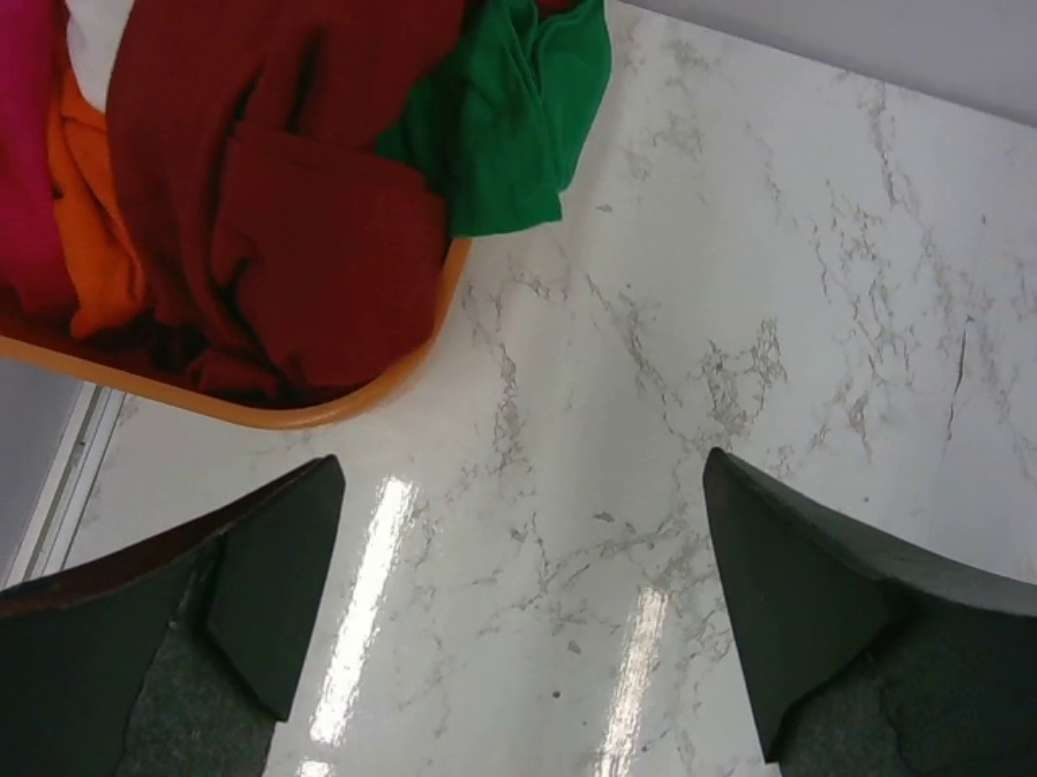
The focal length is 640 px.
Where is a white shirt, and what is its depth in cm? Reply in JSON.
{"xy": [98, 33], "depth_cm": 27.6}
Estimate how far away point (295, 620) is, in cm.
12.0
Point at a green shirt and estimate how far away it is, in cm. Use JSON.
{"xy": [503, 115], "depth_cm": 26.4}
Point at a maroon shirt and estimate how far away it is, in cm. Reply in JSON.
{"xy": [274, 177], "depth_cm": 20.2}
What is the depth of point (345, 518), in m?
0.44
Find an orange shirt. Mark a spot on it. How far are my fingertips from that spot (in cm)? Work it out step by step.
Where the fingertips would meet: at (520, 470), depth ≈ 14.9 cm
Orange shirt: at (91, 212), depth ≈ 29.6 cm
Forward = object depth - fingertip depth = 29.6 - 14.9 = 14.7 cm
Right of the fingertips ≈ -20.4 cm
Down from the fingertips ≈ -10.3 cm
Distance = sqrt(forward^2 + right^2 + down^2) = sqrt(14.7^2 + (-20.4)^2 + (-10.3)^2) = 27.2 cm
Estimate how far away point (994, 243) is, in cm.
49.5
